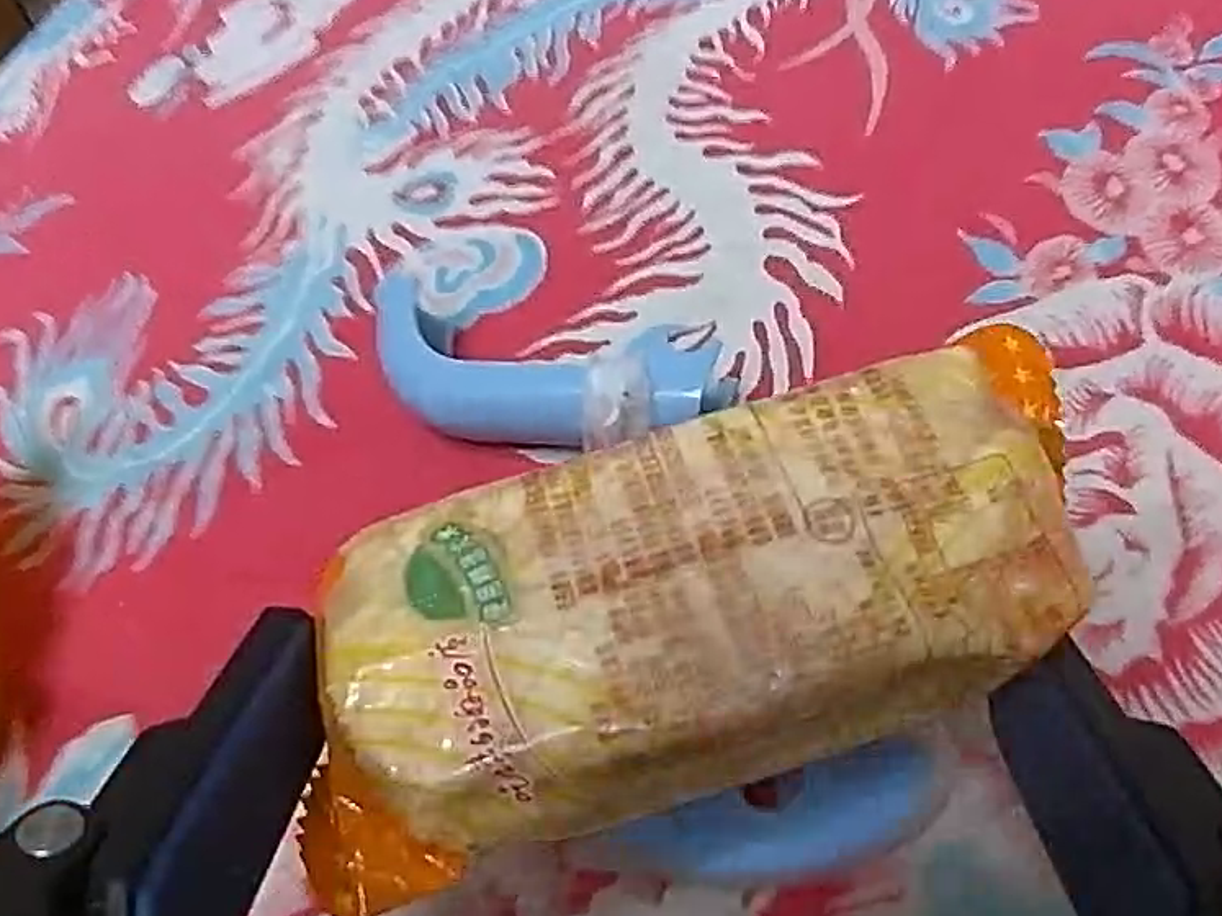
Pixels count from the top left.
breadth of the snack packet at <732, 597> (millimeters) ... 41
